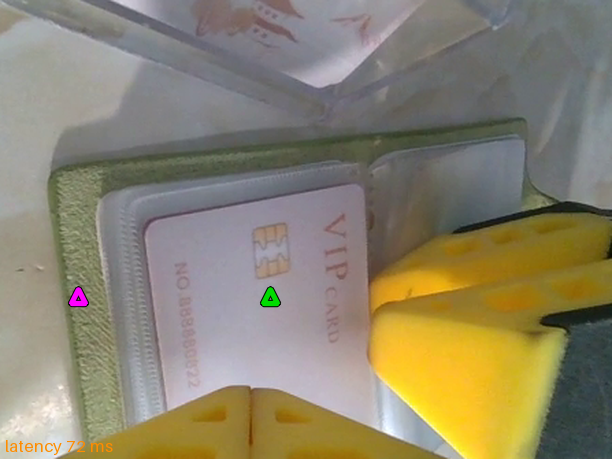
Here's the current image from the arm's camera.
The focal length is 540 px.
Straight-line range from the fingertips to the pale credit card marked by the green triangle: 3.0 centimetres.
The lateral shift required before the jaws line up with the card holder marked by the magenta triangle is 3.4 centimetres left.
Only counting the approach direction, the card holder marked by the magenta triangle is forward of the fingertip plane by 2.0 centimetres.
